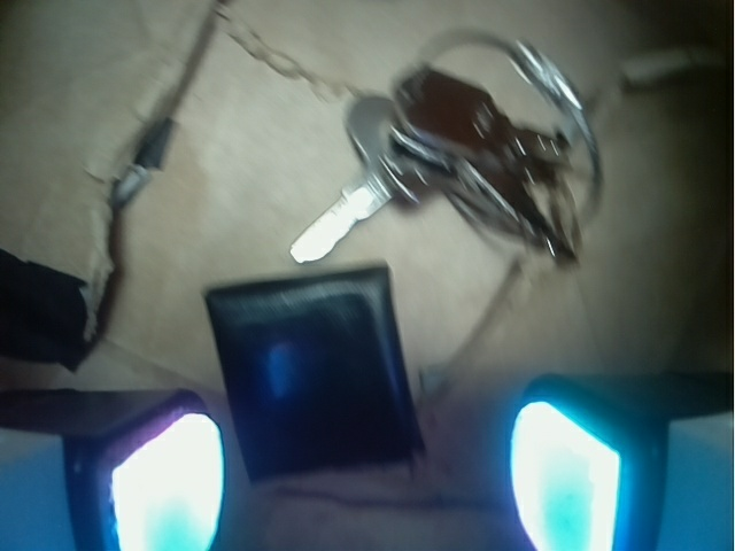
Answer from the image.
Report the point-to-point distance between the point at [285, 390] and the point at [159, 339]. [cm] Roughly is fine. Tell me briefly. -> About 4 cm, straight-line.
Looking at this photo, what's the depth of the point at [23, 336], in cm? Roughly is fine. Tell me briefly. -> Maybe 10 cm.
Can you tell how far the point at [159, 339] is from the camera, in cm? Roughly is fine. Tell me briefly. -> Depth: 10 cm.
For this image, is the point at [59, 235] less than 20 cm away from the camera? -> Yes
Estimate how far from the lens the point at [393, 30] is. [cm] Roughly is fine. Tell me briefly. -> About 10 cm from the camera.
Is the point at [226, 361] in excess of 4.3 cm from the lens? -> Yes
